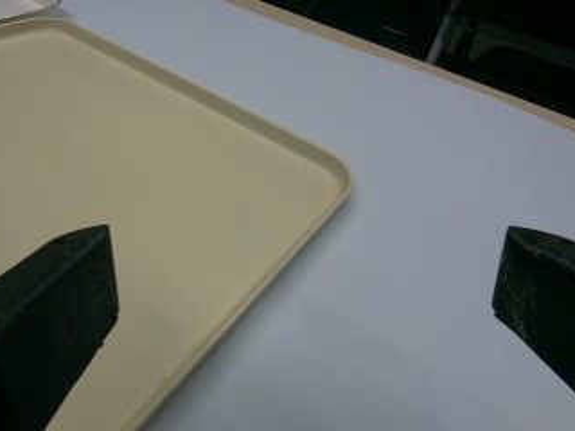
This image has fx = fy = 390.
**Okay, the surface at (24, 31) versus the surface at (396, 40): which one's closer to the camera?**
the surface at (24, 31)

**I'd like the distance from the camera to the surface at (331, 219). [inches] A rough figure will do.**
11 inches

**i need the depth for the surface at (87, 110)
[inches] A rough figure will do.**
12 inches

